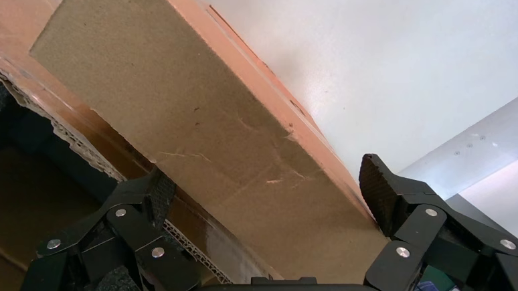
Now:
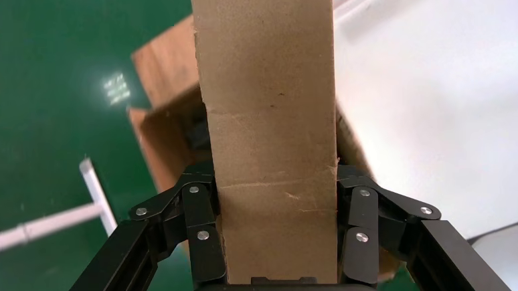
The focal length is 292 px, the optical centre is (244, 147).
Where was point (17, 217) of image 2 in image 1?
out of view
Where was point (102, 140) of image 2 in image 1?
out of view
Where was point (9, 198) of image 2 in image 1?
out of view
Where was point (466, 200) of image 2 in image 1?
[372, 142]
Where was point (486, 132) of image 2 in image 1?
[387, 41]
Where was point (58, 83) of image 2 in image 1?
out of view
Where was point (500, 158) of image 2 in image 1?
[408, 76]
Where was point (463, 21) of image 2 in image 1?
out of view
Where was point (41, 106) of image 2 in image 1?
out of view
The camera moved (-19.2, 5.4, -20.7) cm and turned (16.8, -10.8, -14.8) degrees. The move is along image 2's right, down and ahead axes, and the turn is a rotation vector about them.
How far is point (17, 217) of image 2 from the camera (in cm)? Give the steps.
Same point in image 1: out of view, so can't triangulate
Depth ≈ 167.0 cm
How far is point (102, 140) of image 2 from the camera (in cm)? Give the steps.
Same point in image 1: out of view, so can't triangulate
Depth ≈ 148.1 cm
